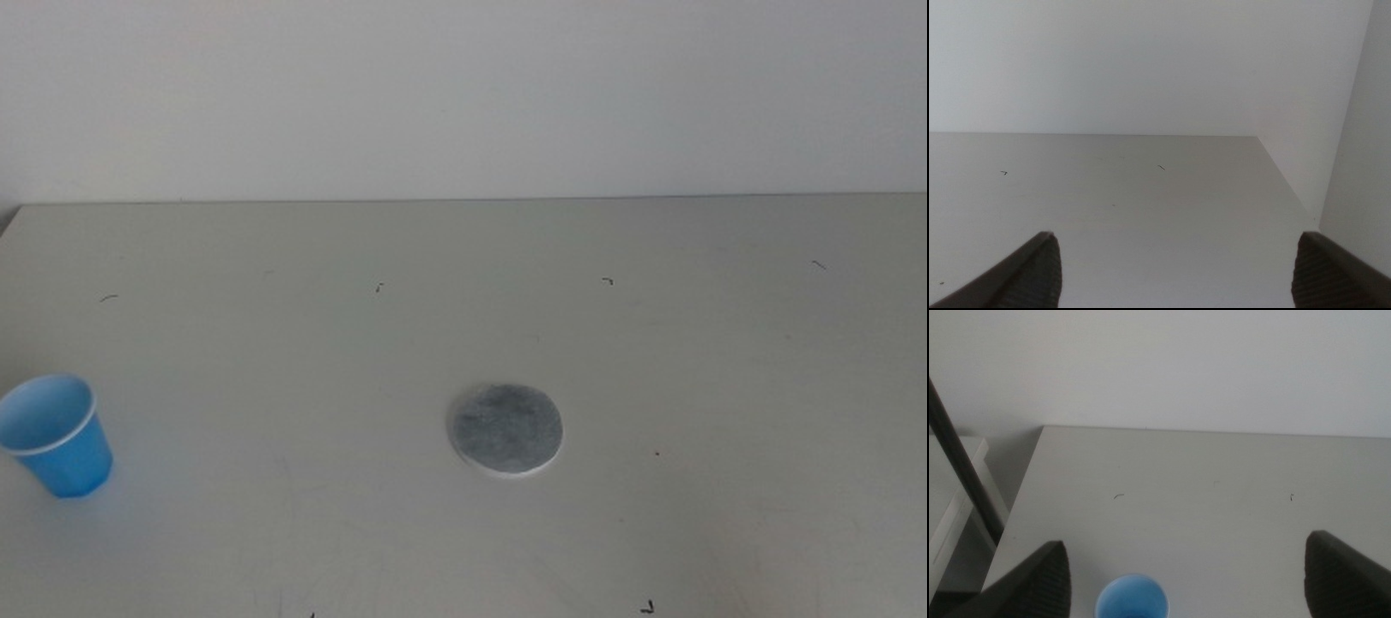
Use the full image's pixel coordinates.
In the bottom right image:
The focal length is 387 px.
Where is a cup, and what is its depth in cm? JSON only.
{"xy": [1131, 599], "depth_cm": 40.7}
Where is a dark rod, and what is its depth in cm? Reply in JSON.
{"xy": [952, 446], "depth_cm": 42.2}
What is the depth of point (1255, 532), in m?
0.533
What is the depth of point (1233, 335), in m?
0.543
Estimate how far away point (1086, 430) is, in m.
0.668
